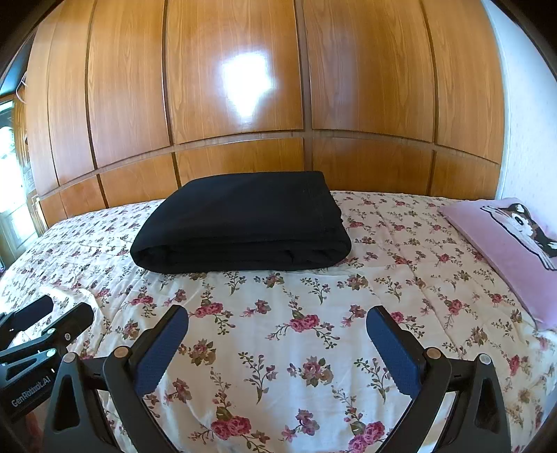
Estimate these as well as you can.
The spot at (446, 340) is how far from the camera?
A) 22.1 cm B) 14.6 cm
B
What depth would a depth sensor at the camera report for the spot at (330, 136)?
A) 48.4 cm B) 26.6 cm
A
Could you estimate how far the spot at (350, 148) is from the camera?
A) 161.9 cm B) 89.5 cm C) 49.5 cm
C
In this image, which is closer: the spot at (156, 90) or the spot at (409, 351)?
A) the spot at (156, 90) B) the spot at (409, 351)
B
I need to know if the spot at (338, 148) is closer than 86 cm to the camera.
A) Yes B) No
A
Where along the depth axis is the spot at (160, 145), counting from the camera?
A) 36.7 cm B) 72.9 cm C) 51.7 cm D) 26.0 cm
C
